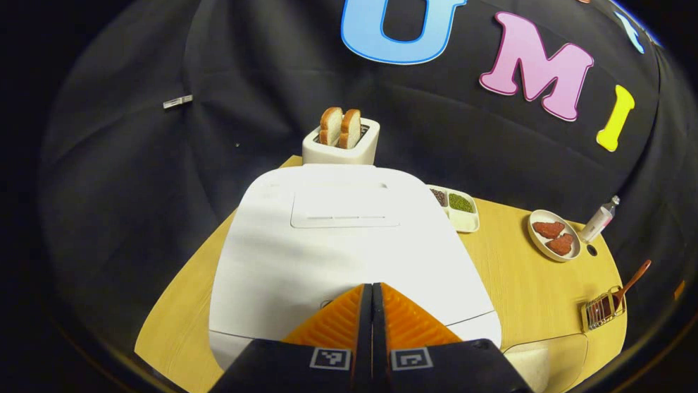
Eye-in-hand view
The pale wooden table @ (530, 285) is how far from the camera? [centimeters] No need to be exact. 32 cm.
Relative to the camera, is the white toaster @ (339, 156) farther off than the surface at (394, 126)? No.
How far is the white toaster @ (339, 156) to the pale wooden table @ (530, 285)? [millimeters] 499 mm.
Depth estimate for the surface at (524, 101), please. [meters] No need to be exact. 0.43 m.
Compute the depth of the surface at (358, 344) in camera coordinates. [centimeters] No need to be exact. 8 cm.
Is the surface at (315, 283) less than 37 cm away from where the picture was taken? Yes.
